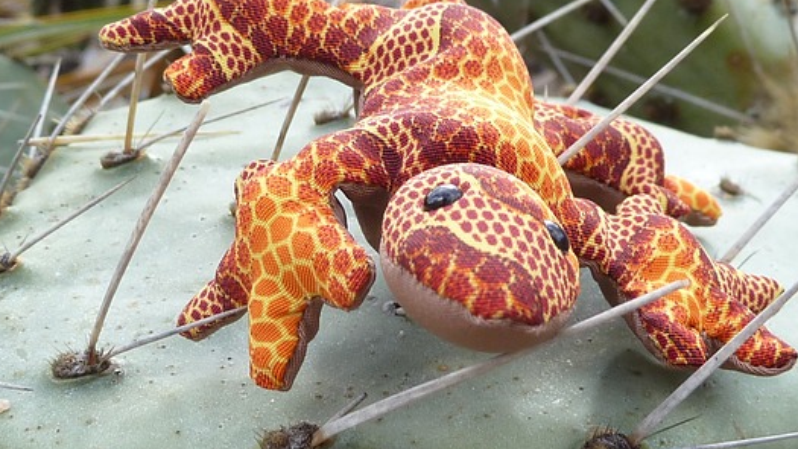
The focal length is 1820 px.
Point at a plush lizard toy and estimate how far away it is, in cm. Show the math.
Position in the image: (437, 175)
Edges: (133, 17), (792, 356)
Size in the image = √((792 - 133)² + (356 - 17)²) = 741 px
Actual size ≈ 10.1 cm
Distance from the camera = focal length · actual size / size in the image = 1820 · 10.1 / 741 = 24.8 cm
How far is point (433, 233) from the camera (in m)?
0.221
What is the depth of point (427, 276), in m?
0.219
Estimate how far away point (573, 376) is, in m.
0.256
